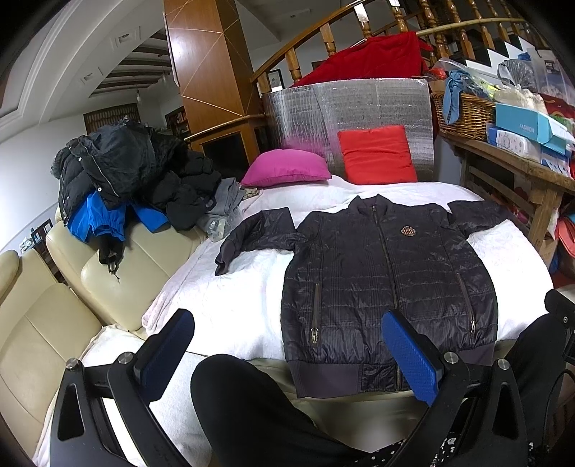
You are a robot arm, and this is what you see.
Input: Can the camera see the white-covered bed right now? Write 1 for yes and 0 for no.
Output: 1
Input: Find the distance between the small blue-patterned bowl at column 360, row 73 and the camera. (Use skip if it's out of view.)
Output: skip
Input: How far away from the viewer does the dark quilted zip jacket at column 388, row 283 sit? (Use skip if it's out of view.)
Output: 0.434 meters.
